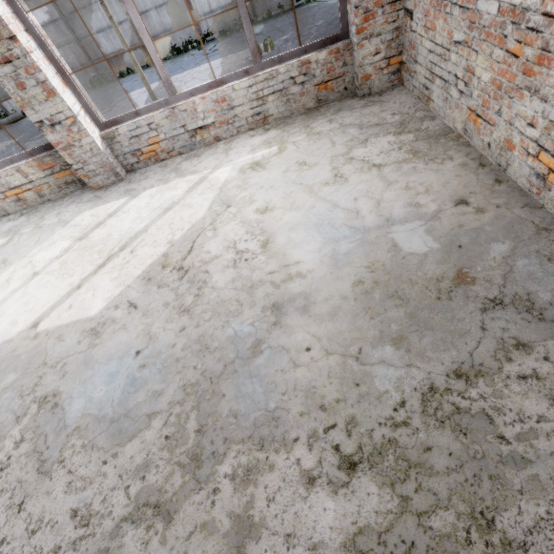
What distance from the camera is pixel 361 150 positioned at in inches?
145

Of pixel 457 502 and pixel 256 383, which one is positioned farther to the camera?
pixel 256 383

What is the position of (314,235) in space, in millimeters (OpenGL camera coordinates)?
(364, 414, -3019)

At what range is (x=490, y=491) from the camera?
1557mm

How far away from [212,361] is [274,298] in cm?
73

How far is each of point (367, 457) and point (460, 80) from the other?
356cm

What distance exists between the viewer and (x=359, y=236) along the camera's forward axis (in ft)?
9.32

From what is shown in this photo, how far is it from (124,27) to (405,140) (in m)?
17.8

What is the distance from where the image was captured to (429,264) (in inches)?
96.8

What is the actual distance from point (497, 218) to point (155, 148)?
470 centimetres

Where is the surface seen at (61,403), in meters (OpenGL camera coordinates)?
(-1.84, -1.08, -2.59)

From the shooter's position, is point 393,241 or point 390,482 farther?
point 393,241

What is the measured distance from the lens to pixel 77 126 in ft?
14.1

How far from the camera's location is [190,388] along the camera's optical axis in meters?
2.35

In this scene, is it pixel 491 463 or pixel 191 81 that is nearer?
pixel 491 463

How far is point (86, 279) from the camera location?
3583 mm

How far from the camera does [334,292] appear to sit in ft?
8.34

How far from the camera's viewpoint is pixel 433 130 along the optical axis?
3.55 metres

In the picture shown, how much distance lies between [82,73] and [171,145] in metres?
16.4

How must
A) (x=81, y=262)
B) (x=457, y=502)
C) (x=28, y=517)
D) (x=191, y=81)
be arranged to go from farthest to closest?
(x=191, y=81) → (x=81, y=262) → (x=28, y=517) → (x=457, y=502)

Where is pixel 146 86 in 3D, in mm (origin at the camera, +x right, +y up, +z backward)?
(-2466, 3589, -5690)

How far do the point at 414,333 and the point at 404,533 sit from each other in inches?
44.3

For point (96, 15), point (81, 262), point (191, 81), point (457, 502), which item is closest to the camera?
point (457, 502)
